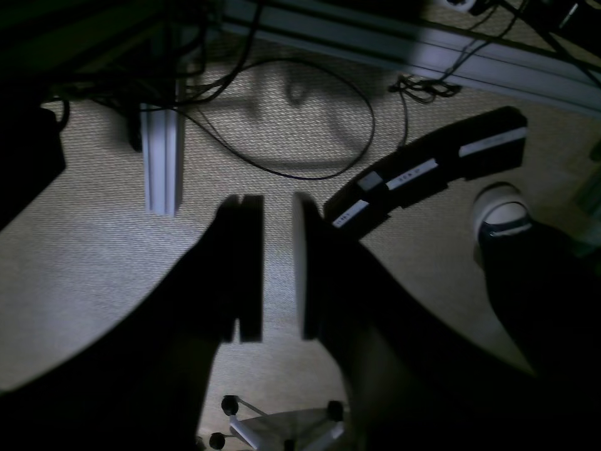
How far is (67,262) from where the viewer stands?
2.987 ft

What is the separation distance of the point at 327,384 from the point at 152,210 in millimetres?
945

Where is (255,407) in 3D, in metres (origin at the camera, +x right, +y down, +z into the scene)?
(-0.192, 0.759, 1.418)

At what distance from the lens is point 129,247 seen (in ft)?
2.905

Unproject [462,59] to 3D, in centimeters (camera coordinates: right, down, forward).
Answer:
(23.1, -23.7, 50.8)

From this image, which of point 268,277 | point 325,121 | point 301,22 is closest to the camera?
point 301,22

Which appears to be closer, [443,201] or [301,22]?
[301,22]

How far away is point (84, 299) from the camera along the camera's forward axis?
3.295 ft

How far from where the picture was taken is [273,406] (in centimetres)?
141.0

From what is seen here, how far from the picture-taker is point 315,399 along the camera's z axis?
137.6 cm

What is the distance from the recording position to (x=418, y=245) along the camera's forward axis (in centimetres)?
87.2

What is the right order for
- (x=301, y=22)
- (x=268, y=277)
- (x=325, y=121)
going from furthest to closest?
(x=268, y=277), (x=325, y=121), (x=301, y=22)

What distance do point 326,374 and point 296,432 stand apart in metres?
0.307

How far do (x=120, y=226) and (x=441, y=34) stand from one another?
2.596 feet

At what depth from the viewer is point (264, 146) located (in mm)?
727

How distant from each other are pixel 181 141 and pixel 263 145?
17.2 cm

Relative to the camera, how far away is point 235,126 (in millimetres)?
698

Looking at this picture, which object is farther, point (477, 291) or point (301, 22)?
point (477, 291)

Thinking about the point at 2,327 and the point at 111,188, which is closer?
the point at 111,188

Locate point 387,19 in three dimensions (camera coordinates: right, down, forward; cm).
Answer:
(12.0, -28.9, 49.1)

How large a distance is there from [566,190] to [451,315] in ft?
1.469

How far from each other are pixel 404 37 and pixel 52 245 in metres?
0.955

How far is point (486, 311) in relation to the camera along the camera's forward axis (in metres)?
1.032
